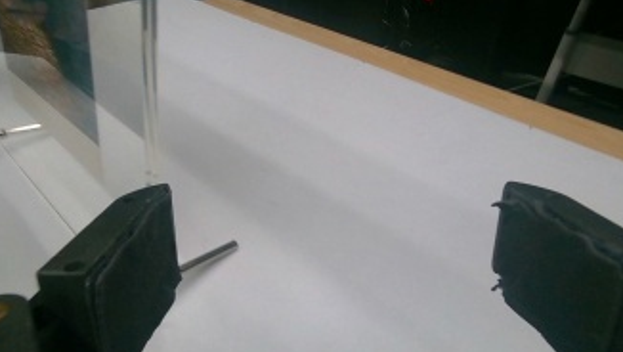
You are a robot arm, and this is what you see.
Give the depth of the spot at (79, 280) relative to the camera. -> 0.06 m
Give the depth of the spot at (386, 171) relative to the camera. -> 0.34 m
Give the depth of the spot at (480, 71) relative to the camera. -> 1.76 m
